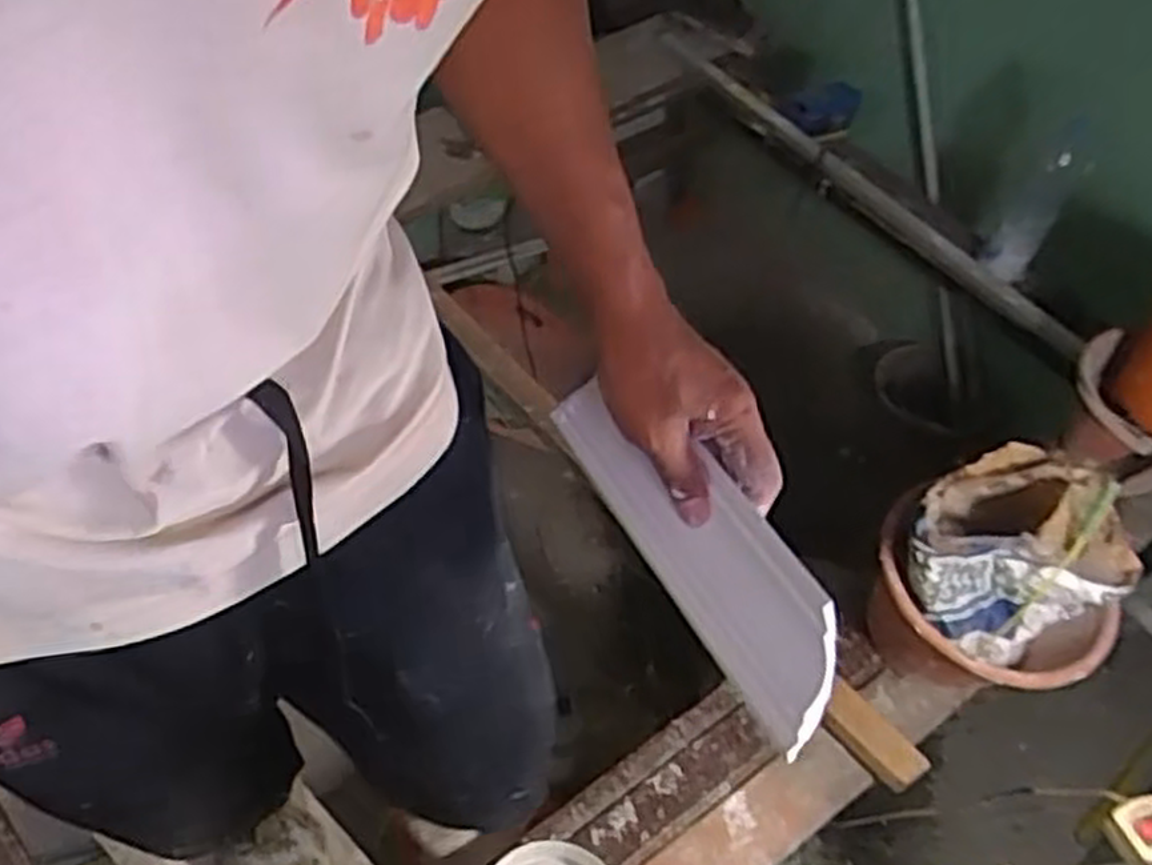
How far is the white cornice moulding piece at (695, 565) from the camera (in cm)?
59.6
